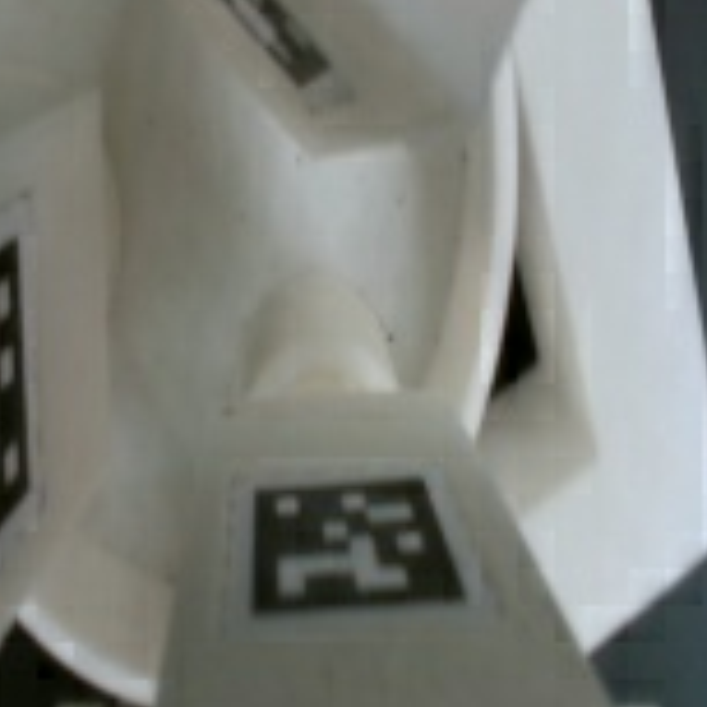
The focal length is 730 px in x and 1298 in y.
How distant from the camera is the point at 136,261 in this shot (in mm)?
135

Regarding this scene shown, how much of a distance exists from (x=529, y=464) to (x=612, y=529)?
0.61 inches

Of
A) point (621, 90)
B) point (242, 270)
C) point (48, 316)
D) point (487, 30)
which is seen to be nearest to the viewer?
point (487, 30)

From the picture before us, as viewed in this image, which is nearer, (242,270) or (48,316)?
(48,316)

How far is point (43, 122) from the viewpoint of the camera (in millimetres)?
97

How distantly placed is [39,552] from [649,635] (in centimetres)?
13.6

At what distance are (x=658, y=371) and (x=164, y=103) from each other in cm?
9.0

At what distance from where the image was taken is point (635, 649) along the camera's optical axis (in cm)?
17.3

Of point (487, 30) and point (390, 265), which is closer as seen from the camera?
point (487, 30)

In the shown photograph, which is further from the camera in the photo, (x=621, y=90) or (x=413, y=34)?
(x=621, y=90)

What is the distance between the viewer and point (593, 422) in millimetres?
128

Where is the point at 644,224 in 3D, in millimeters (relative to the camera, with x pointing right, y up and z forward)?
(47, 12, 122)

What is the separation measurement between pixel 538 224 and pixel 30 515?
3.33 inches

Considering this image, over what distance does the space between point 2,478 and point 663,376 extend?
104 millimetres

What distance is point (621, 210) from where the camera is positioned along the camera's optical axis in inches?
4.78

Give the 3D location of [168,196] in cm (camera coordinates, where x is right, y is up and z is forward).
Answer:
(-3.4, 1.6, 13.4)

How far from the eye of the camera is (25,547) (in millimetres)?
93

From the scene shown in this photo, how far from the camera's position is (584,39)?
11.6 cm

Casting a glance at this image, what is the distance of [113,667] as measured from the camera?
0.12 metres

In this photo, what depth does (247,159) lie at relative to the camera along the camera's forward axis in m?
0.14

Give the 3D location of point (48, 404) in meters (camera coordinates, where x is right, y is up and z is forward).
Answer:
(-0.042, -0.004, 0.098)

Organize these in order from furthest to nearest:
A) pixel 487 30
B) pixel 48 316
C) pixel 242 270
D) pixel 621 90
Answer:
pixel 242 270, pixel 621 90, pixel 48 316, pixel 487 30
